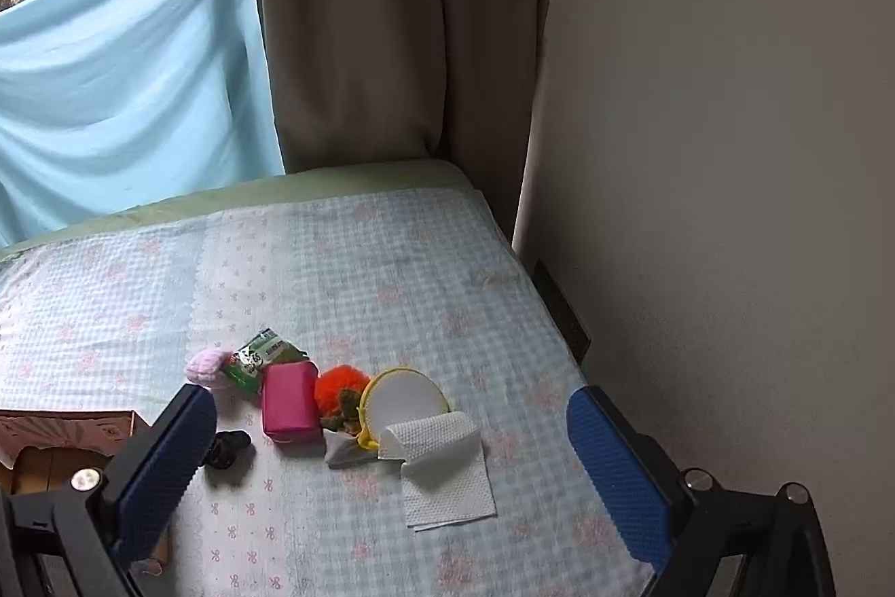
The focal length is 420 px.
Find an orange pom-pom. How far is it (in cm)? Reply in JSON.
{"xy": [340, 378], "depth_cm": 47.5}
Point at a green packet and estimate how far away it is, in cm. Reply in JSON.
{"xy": [265, 351], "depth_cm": 51.9}
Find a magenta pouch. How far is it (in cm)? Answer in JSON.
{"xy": [291, 418], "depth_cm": 45.3}
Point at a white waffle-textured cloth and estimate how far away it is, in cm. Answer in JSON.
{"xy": [446, 485], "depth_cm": 41.6}
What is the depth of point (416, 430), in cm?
42.3
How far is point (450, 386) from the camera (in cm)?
51.1
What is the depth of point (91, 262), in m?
0.713
